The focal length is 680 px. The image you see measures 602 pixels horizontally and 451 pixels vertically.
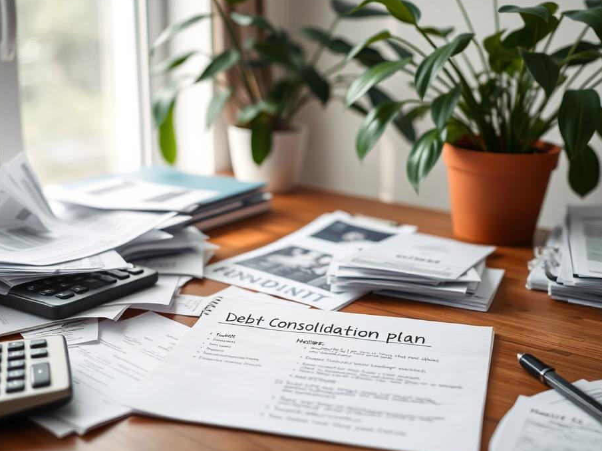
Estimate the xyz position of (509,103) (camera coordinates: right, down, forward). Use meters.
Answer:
(0.32, -0.19, 1.08)

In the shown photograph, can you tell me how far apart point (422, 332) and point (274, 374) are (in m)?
0.20

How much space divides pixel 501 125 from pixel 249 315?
1.76 ft

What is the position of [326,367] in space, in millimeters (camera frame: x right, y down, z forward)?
(26, 147, 707)

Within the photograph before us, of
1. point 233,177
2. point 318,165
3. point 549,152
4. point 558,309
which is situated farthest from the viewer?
point 318,165

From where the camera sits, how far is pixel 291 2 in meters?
1.59

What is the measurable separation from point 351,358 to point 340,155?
939 mm

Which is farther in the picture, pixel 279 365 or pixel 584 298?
pixel 584 298

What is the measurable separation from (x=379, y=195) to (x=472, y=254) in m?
0.58

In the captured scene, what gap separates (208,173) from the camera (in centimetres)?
157

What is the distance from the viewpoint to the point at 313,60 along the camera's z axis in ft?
4.86

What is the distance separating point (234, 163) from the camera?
1439 millimetres

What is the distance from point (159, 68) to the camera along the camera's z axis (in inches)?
52.4

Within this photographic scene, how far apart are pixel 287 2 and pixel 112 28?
1.35ft

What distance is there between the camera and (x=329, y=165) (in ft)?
5.38

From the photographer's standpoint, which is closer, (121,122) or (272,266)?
(272,266)

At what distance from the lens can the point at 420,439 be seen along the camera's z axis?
597mm

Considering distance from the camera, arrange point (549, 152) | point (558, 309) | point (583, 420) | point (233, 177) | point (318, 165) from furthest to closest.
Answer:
point (318, 165) → point (233, 177) → point (549, 152) → point (558, 309) → point (583, 420)

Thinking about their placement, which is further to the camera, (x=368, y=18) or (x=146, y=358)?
(x=368, y=18)

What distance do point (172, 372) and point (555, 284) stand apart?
533 mm

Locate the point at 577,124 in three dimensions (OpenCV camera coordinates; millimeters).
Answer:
(361, -132, 905)

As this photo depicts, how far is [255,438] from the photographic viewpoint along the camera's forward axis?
60cm

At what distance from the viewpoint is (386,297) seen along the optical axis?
93 cm
